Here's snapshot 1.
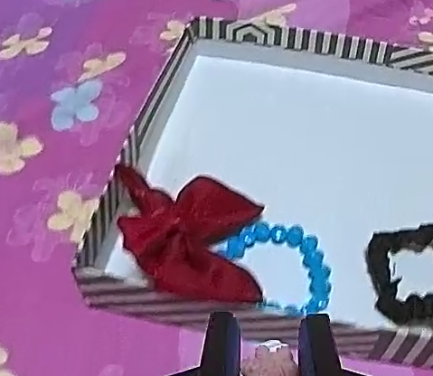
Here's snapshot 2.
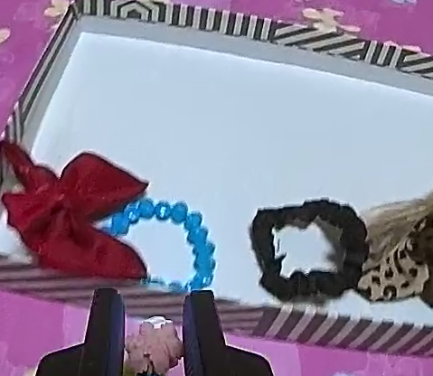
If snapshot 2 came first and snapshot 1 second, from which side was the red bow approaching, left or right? left
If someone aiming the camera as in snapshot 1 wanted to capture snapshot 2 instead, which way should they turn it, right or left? right
